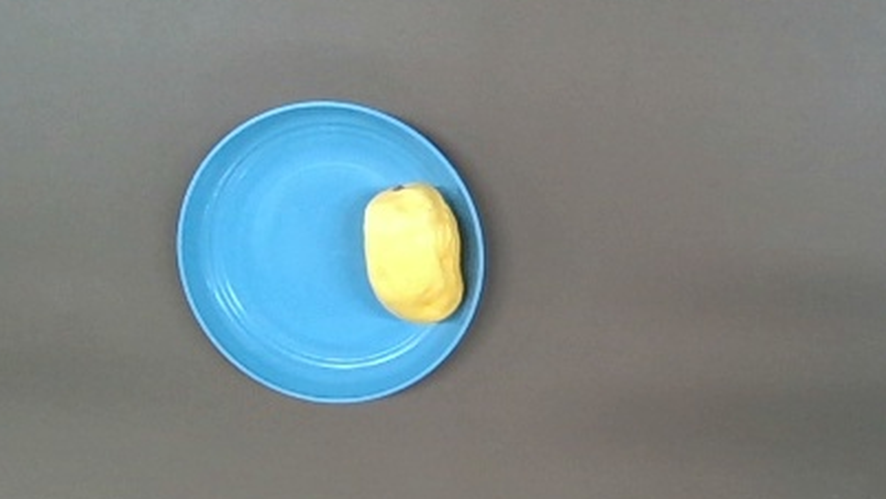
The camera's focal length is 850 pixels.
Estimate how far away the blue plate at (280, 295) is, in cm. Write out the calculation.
Real span ≈ 19.8 cm
Edge pixels: (179, 251), (482, 251)
Apparent span = 482 − 179 = 303 px
Distance = focal length × real span / apparent span = 850 × 19.8 / 303 = 55.5 cm
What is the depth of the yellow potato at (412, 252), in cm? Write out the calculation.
Real span ≈ 8.6 cm
Edge pixels: (409, 185), (417, 321)
Apparent span = √((417 − 409)² + (321 − 185)²) = 136 px
Distance = focal length × real span / apparent span = 850 × 8.6 / 136 = 53.8 cm
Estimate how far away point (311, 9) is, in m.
0.534
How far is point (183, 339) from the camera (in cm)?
58.5
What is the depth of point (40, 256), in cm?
57.5
